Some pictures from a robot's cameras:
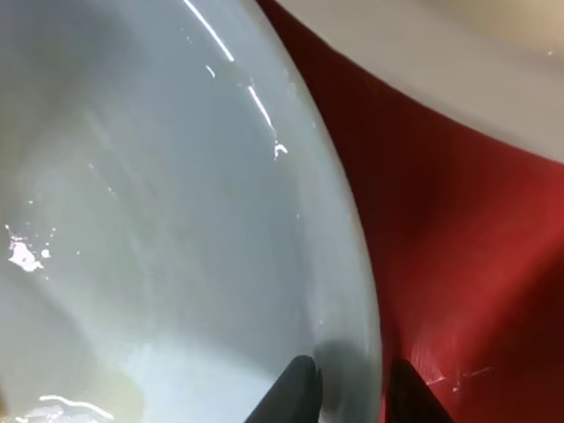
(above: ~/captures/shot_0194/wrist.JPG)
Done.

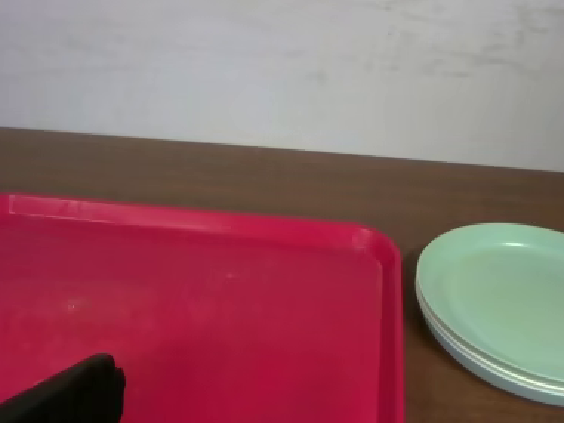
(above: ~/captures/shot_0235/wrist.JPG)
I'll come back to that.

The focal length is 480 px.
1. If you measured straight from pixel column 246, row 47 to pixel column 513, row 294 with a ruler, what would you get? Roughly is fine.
409 millimeters.
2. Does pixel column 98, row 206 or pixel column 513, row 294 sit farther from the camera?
Pixel column 98, row 206.
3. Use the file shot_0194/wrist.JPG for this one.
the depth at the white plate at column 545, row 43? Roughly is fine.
68 millimeters.
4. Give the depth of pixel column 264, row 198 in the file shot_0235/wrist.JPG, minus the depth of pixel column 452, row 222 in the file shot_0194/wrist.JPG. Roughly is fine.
434 millimeters.
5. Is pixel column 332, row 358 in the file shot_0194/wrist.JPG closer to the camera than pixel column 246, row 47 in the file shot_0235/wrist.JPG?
Yep.
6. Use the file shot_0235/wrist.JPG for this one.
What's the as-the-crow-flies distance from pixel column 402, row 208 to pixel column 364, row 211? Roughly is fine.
42 millimeters.
